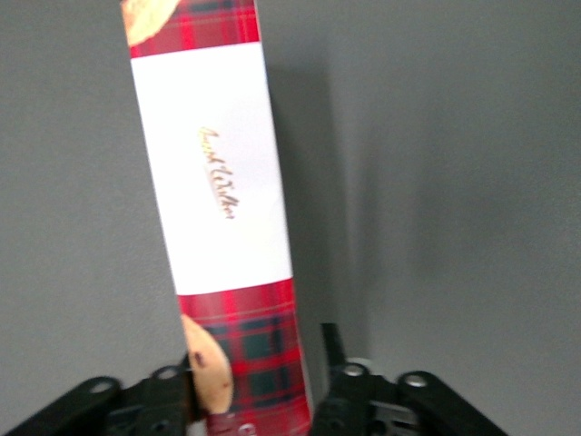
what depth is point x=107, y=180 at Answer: 18.9 centimetres
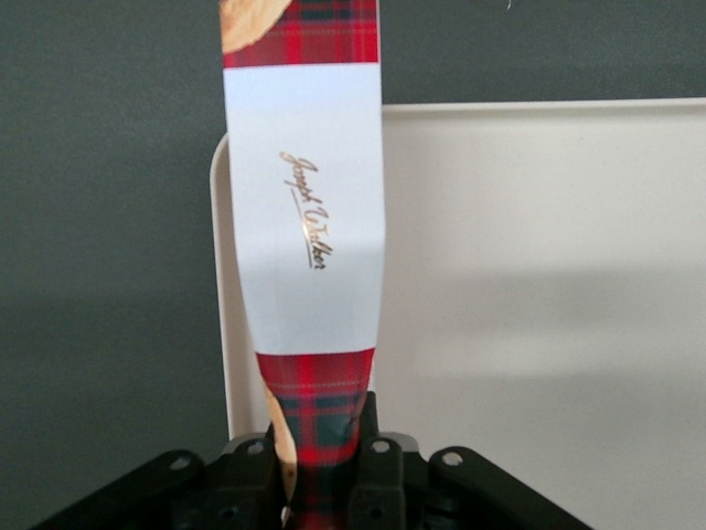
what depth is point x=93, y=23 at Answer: 20.7 centimetres
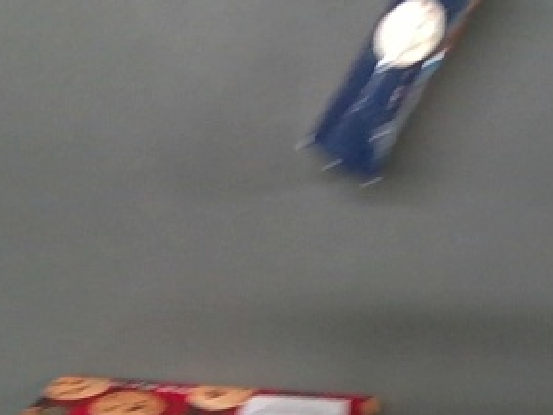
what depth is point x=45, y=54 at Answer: 54.8 centimetres
